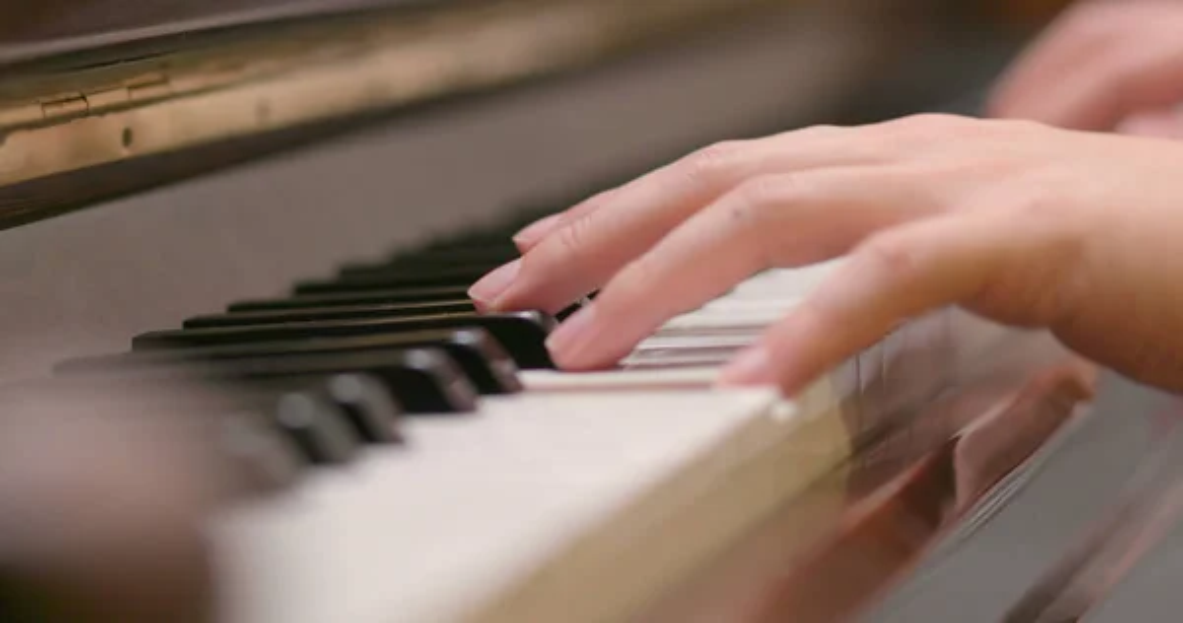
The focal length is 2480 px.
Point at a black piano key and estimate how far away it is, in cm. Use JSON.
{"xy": [446, 342], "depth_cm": 46.9}
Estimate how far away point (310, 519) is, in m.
0.383
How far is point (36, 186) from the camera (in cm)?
51.8
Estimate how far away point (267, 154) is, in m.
0.606
